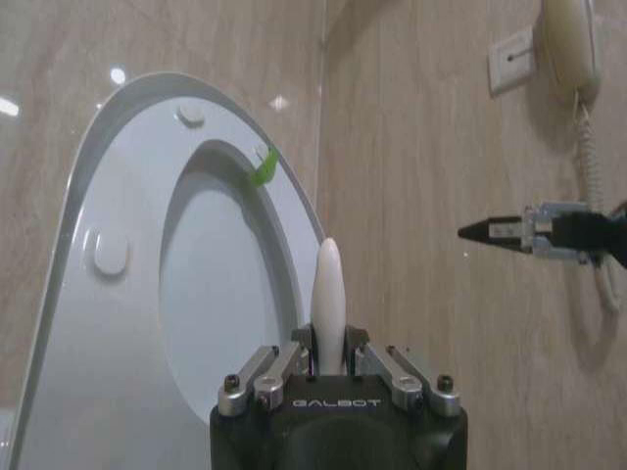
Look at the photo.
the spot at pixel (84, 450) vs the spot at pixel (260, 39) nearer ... the spot at pixel (84, 450)
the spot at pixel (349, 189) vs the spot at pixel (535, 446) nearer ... the spot at pixel (535, 446)
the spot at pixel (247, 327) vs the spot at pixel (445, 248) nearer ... the spot at pixel (247, 327)
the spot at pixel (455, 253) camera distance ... 74 cm
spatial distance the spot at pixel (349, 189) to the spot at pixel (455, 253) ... 38 cm
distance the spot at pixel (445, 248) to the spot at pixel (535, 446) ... 34 cm
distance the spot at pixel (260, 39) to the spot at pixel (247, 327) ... 74 cm
